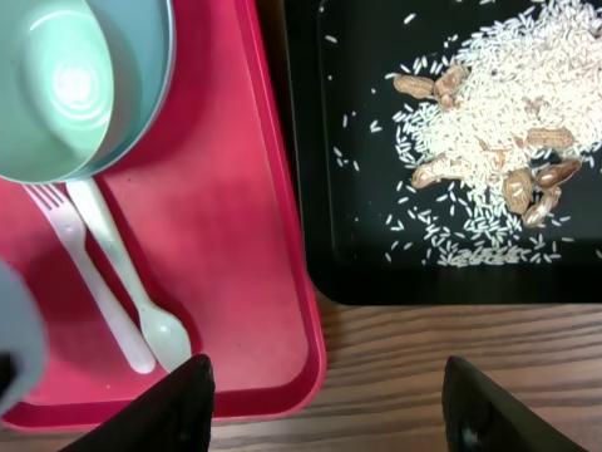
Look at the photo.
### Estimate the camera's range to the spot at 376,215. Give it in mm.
Roughly 251 mm from the viewpoint.

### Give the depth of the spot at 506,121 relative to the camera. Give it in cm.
Depth: 21.8 cm.

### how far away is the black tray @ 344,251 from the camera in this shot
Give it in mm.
Depth: 261 mm.

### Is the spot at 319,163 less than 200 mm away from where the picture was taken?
No.

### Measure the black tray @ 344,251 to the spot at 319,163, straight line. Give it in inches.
About 2.3 in, straight-line.

